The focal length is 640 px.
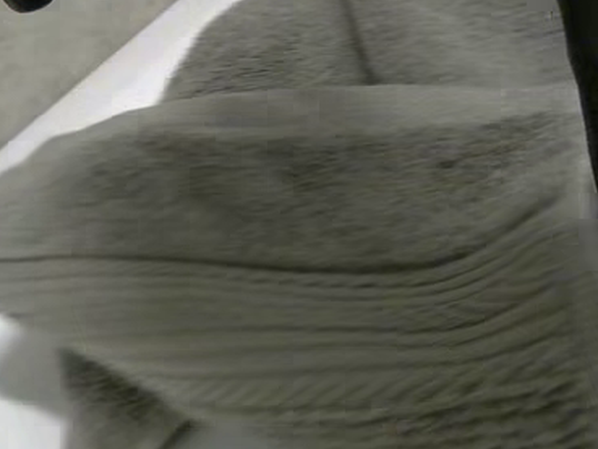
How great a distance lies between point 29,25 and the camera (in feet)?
2.132

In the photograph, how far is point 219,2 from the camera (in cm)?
71.3

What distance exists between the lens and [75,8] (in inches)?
27.25

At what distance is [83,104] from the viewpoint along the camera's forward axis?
0.623 metres

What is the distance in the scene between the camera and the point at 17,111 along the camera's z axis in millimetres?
639

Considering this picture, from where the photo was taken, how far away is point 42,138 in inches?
23.44

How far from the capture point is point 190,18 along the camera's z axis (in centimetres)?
71.2

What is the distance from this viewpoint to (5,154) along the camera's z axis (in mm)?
604
